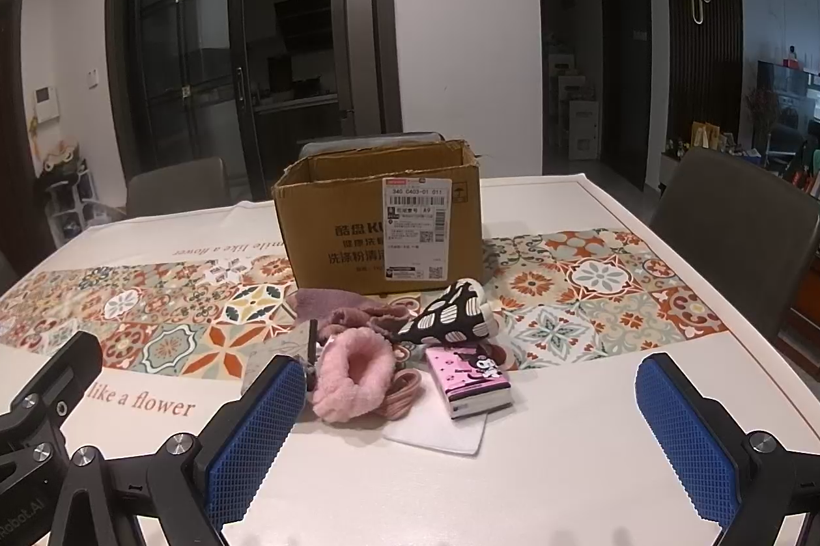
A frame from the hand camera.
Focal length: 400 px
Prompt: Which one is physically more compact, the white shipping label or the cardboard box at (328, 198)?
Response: The white shipping label

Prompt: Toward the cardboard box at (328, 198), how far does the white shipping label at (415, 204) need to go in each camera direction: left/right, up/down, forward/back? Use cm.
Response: Left 9.4cm, up 0.6cm, back 1.5cm

